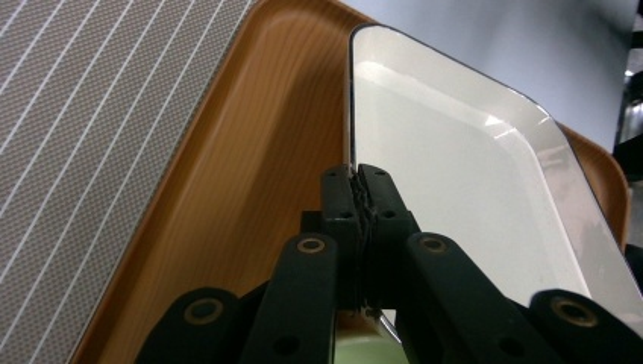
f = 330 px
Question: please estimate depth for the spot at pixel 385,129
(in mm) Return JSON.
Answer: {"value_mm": 176}

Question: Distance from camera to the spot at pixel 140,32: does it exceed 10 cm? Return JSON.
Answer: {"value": true}

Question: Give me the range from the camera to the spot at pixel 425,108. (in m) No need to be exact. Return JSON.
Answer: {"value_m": 0.19}

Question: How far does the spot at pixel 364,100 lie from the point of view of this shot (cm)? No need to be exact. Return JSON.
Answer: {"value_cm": 18}

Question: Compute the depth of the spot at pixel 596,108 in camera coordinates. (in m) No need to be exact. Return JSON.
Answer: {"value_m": 0.24}

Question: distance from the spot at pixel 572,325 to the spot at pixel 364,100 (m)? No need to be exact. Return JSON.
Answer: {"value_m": 0.14}

